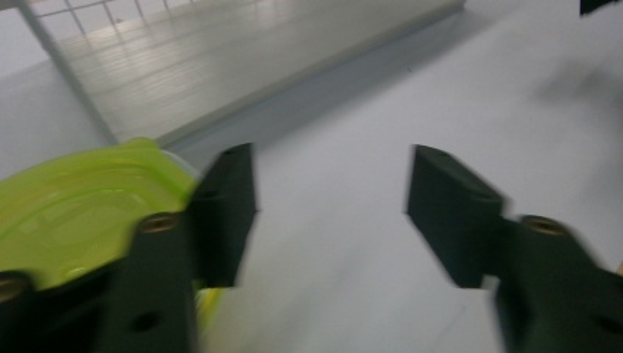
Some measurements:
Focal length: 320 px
<question>How far off is the spot at (578, 55) from whoever took this picture? Reply in plain English.</question>
<answer>The camera is 12.8 in from the spot at (578, 55).</answer>
<question>Could you estimate how far the spot at (564, 124) is from the camera? Reply in plain English.</question>
<answer>About 10.3 in.</answer>
<question>Where along the depth axis is the spot at (381, 153), counting from the camera? Reply in plain English.</question>
<answer>Maybe 9.0 in.</answer>
<question>What distance is the green-lidded cup near (80, 206) from the camera at? Reply in plain English.</question>
<answer>Depth: 6.2 in.</answer>
